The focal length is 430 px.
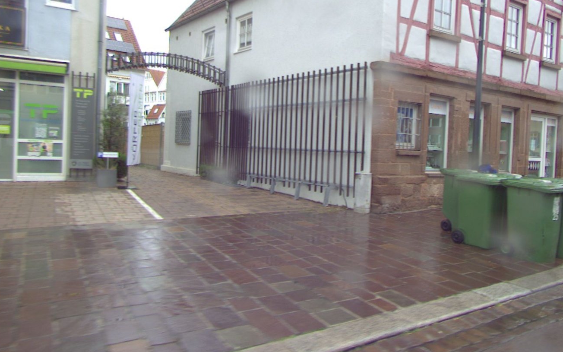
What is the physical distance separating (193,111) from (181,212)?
8035 mm

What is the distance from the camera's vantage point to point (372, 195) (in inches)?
358

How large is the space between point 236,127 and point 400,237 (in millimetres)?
5836

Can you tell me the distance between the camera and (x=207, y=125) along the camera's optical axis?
1436 cm

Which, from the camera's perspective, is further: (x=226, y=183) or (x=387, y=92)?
(x=226, y=183)

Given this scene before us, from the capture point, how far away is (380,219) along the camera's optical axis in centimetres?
906

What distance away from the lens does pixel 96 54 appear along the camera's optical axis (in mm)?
11559

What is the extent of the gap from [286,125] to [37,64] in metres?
6.72

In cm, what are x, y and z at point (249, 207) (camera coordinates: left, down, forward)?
(67, 62, 879)

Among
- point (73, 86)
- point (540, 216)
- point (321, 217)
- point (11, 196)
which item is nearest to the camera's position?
point (540, 216)

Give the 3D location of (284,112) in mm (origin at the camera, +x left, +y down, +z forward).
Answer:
(-73, -1615, 11186)

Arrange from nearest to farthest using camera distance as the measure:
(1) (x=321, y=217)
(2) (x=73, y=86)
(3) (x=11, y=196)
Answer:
1. (3) (x=11, y=196)
2. (1) (x=321, y=217)
3. (2) (x=73, y=86)

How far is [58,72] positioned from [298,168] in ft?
23.2

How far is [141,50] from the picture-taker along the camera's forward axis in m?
12.4

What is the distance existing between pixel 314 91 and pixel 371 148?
85.7 inches

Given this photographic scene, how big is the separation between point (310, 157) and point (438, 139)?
126 inches

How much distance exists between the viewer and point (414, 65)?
9.40 meters

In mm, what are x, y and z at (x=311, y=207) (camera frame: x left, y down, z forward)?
(-721, 728, 10437)

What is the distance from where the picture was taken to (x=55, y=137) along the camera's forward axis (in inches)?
452

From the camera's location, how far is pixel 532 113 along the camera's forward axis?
1274 centimetres

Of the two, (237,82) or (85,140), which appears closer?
(85,140)

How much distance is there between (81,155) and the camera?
1157 cm
